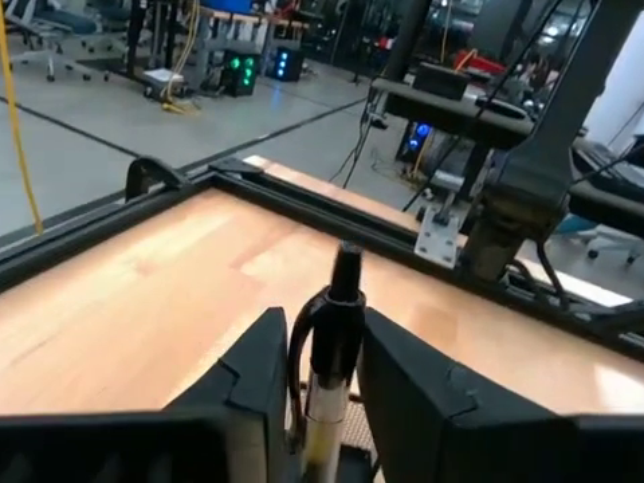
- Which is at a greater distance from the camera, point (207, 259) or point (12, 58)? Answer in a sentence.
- As for point (207, 259) and point (12, 58), the farther away is point (12, 58).
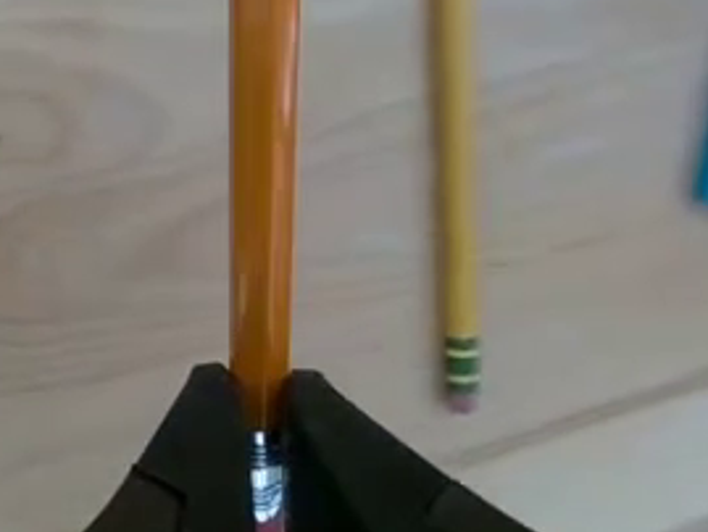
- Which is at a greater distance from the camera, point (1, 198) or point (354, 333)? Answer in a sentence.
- As for point (1, 198) and point (354, 333), the farther away is point (354, 333).
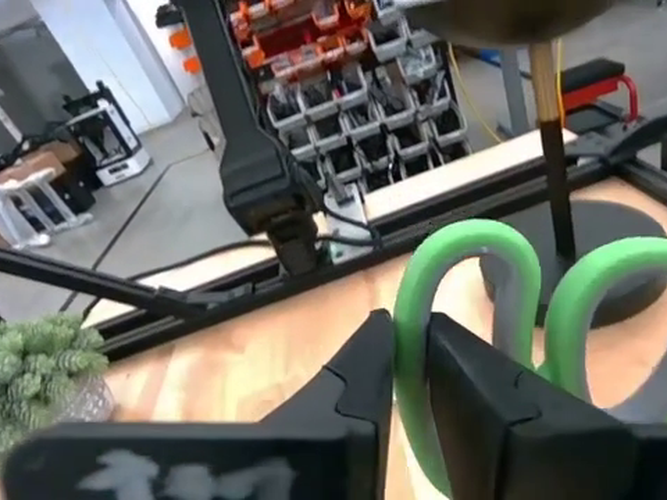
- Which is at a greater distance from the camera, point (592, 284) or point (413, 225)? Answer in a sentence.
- As for point (592, 284) and point (413, 225), the farther away is point (413, 225).
